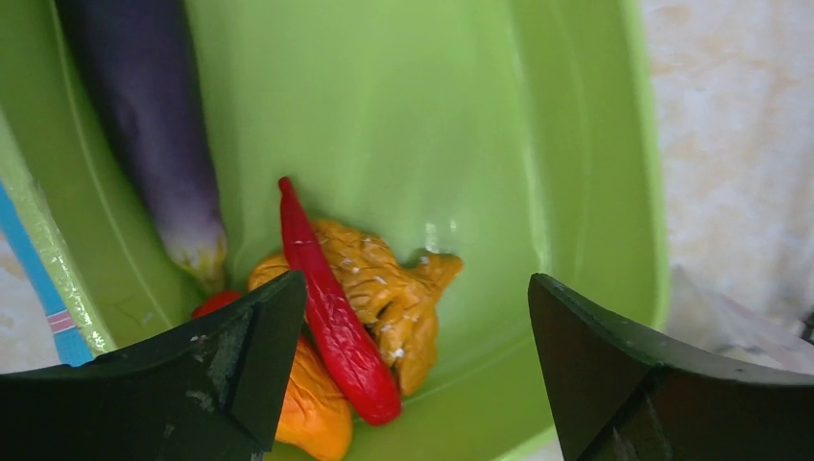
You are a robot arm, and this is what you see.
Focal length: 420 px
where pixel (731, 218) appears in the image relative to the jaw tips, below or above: above
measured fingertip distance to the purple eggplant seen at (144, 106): 14.6 cm
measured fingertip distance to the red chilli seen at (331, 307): 8.5 cm
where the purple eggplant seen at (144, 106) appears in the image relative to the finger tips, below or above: above
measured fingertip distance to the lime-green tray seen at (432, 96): 15.5 cm
